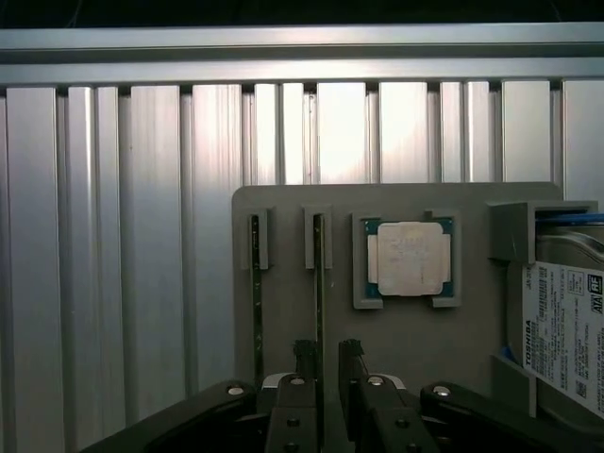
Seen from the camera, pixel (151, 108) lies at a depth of 23.7 centimeters.
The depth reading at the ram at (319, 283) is 20.9 centimeters.
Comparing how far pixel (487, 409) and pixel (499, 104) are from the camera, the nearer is pixel (487, 409).
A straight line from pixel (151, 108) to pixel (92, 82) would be 4.1 centimeters long.
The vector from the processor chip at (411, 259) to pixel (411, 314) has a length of 3.8 centimeters.
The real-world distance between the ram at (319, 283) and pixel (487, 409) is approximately 12.5 centimeters.
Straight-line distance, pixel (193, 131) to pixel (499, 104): 19.8 centimeters.
